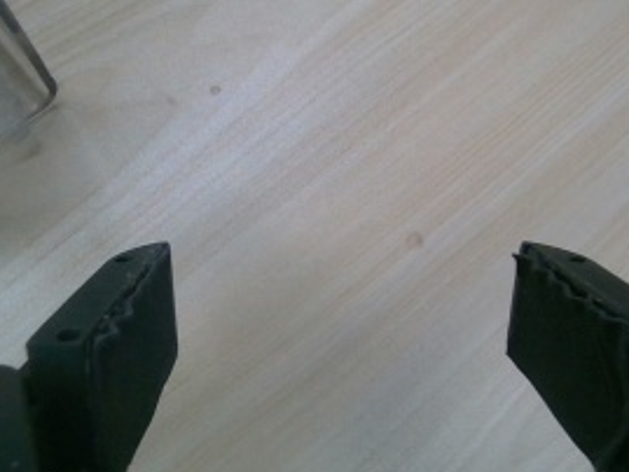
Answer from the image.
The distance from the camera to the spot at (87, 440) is 0.064 metres.
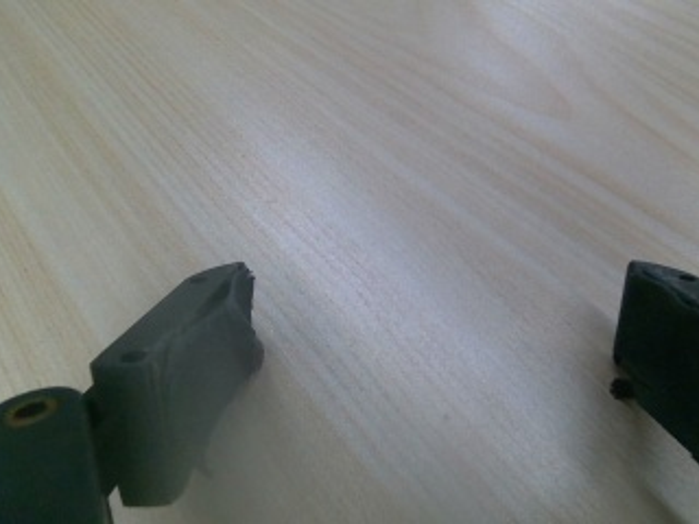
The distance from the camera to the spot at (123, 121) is 0.146 metres.
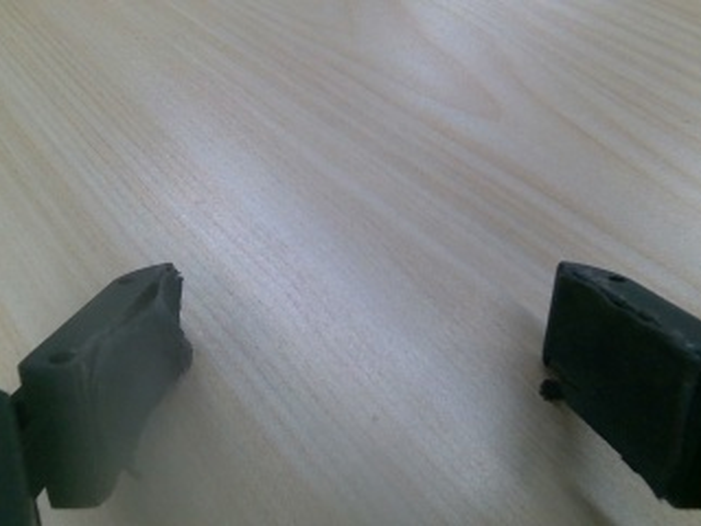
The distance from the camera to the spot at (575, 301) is 0.084 metres.
